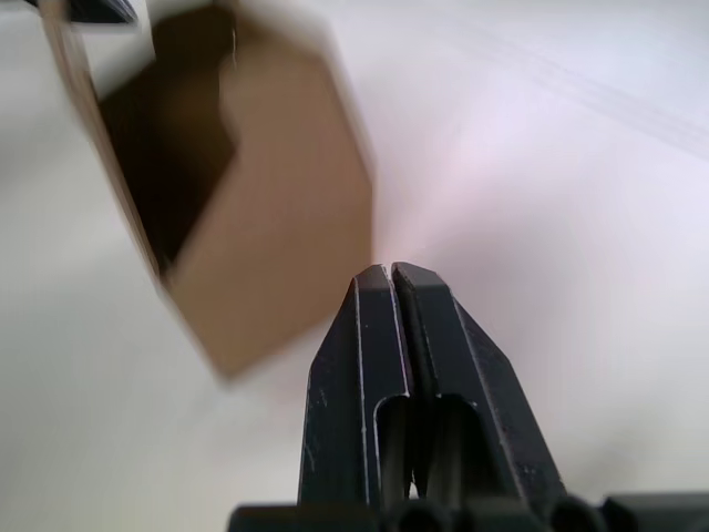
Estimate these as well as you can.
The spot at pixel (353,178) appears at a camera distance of 12.8 centimeters.
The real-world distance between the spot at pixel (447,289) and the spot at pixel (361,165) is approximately 6.3 centimeters.
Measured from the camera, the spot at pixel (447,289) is 7.7 centimeters away.
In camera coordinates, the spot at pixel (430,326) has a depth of 6.8 centimeters.
